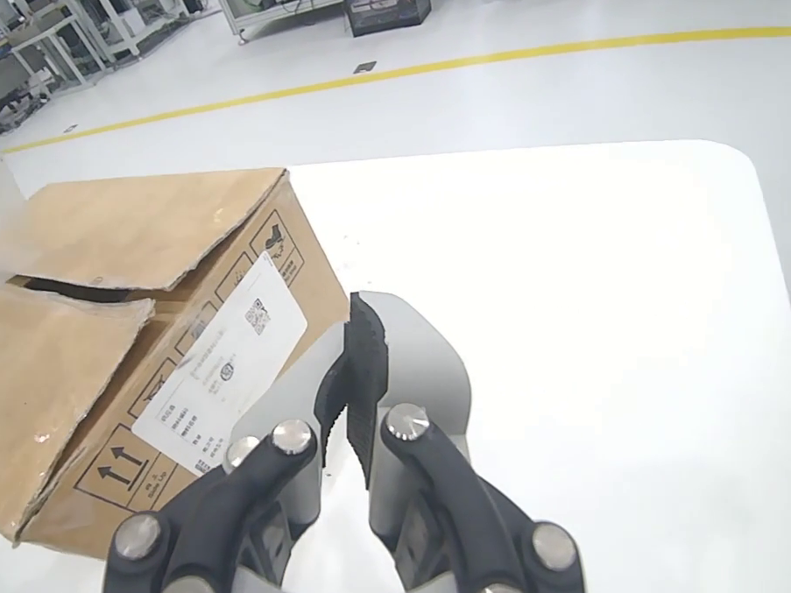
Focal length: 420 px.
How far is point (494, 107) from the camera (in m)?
1.61
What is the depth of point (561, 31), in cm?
181.7
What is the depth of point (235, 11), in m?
3.07
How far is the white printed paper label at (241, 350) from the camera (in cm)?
25.4
